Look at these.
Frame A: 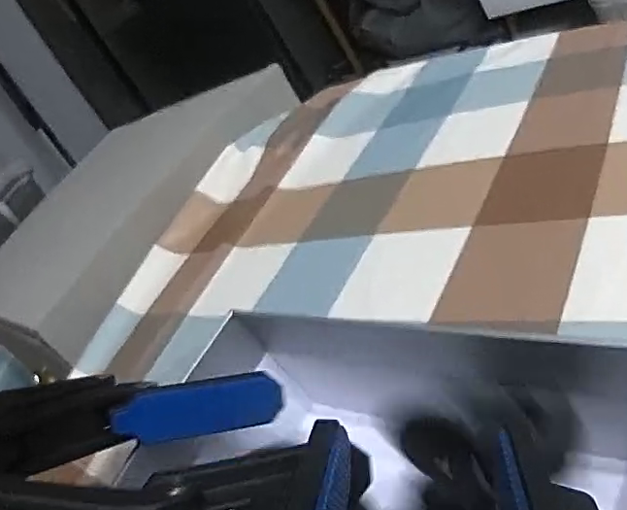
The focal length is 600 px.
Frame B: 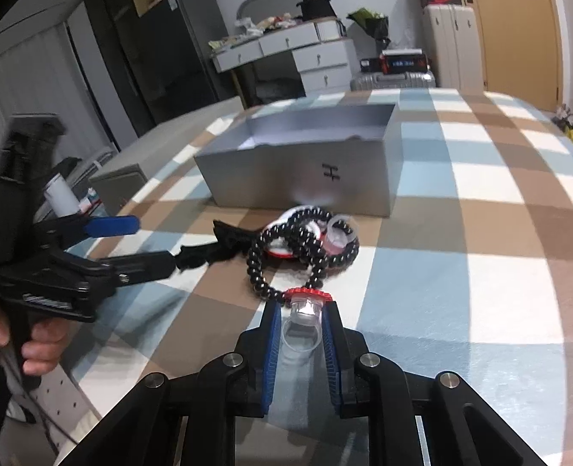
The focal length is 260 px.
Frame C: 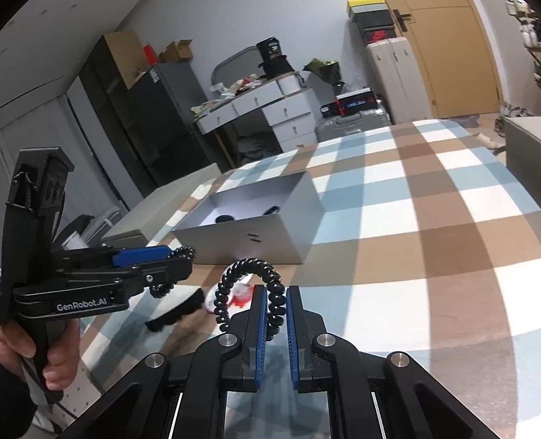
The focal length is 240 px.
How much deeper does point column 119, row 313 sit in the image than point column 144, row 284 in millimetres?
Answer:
175 millimetres.
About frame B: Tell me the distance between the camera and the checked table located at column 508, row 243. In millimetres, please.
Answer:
132 millimetres.
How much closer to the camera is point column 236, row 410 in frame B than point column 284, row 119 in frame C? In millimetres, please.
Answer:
1596 millimetres.
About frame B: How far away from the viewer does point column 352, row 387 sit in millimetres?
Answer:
66 millimetres.
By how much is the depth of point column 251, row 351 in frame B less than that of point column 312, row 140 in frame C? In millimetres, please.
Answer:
1618 millimetres.
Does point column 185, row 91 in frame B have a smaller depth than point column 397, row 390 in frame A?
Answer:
No.
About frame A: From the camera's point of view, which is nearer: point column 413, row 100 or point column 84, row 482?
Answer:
Point column 84, row 482.
